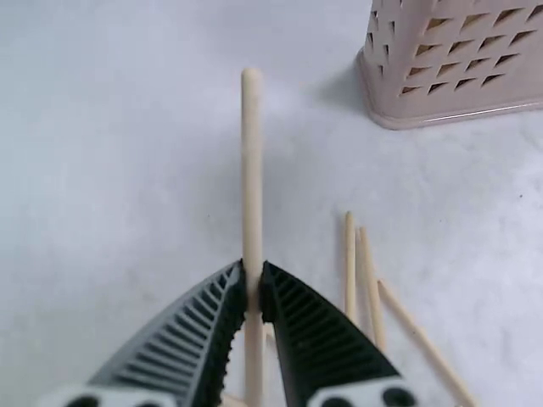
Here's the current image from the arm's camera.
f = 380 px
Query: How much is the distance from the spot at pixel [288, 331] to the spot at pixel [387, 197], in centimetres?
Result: roughly 12.5cm
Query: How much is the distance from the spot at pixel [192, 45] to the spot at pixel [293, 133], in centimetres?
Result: roughly 9.7cm
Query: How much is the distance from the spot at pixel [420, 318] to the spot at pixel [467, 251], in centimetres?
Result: roughly 4.2cm
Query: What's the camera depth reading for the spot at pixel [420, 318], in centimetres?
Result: roughly 18.7cm
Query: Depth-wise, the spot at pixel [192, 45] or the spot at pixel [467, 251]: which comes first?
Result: the spot at pixel [467, 251]
